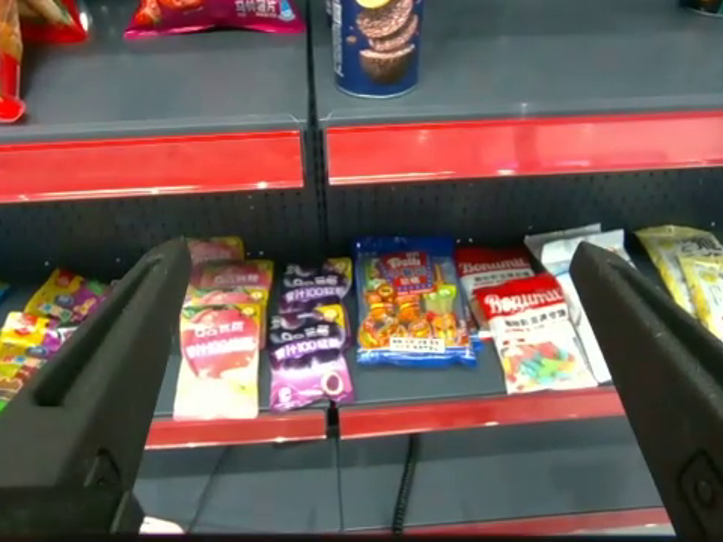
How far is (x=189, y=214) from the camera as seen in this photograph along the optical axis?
0.786 meters

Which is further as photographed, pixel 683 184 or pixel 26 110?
pixel 683 184

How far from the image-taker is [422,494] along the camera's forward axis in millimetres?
973

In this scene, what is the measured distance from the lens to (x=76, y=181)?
14.31 inches

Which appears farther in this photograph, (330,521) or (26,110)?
(330,521)

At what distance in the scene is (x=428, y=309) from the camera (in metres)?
0.722

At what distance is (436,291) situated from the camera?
2.444 feet

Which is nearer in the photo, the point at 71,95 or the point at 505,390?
the point at 71,95

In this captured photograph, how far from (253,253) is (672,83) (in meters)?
0.621

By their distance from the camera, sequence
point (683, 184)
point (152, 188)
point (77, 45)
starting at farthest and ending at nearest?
point (683, 184) > point (77, 45) > point (152, 188)

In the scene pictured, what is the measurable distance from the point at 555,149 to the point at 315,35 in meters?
0.257

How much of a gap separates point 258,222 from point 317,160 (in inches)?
17.58

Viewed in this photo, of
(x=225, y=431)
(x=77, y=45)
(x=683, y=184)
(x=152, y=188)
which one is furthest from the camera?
(x=683, y=184)

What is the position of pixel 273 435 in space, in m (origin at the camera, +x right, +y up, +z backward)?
(-0.115, -0.218, -0.648)

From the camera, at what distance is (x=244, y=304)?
2.370ft

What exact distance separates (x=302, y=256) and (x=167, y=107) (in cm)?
48.1

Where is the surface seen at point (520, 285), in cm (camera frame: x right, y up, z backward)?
(23.8, -2.2, -74.4)

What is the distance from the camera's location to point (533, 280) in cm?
75.1

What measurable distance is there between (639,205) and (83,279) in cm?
95.9

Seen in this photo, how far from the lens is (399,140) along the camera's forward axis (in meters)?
0.357

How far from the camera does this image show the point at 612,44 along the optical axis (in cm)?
45.0

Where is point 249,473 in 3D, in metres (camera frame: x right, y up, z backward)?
(-0.225, -0.411, -0.990)

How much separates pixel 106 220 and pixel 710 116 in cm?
79.2
